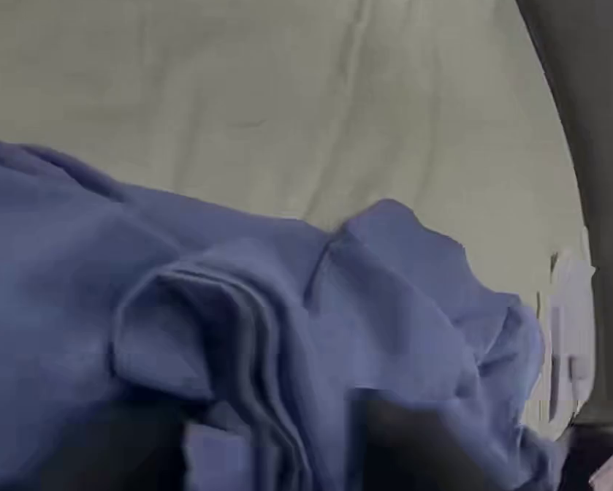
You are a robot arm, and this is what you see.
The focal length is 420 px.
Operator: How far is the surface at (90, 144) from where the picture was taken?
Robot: The camera is separated from the surface at (90, 144) by 0.131 m.
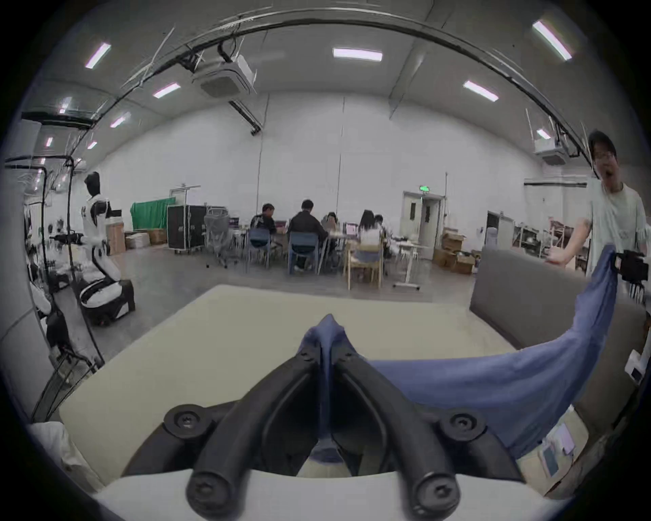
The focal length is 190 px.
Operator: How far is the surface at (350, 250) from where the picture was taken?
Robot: The camera is separated from the surface at (350, 250) by 3.058 m.
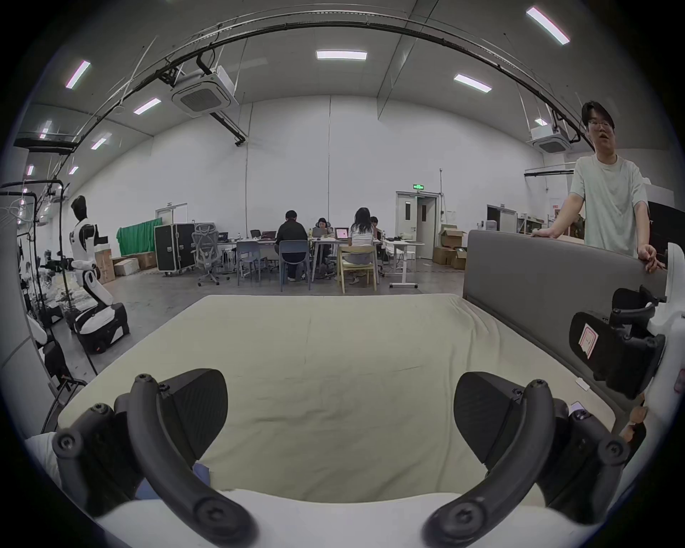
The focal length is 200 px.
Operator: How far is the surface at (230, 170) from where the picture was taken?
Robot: The camera is separated from the surface at (230, 170) by 5.276 m.
